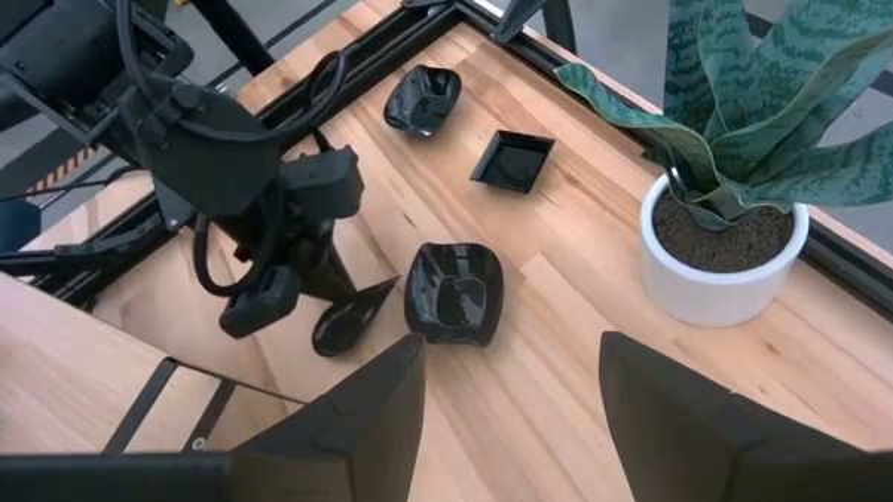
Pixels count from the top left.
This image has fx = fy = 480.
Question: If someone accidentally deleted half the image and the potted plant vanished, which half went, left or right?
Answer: right

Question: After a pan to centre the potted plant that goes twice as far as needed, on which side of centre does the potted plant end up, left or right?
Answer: left

